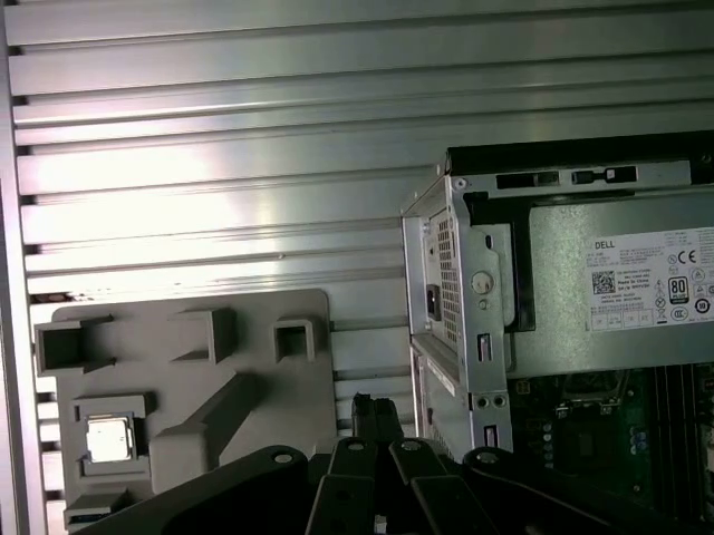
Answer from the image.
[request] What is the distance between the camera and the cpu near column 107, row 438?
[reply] 33.3 cm
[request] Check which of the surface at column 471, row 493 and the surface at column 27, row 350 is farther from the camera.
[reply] the surface at column 27, row 350
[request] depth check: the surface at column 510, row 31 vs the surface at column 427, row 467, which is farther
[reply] the surface at column 510, row 31
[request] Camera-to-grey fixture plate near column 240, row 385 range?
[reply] 31.5 cm
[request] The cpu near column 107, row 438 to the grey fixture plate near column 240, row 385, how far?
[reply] 11.8 cm
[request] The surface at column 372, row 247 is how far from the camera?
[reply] 35.2 cm
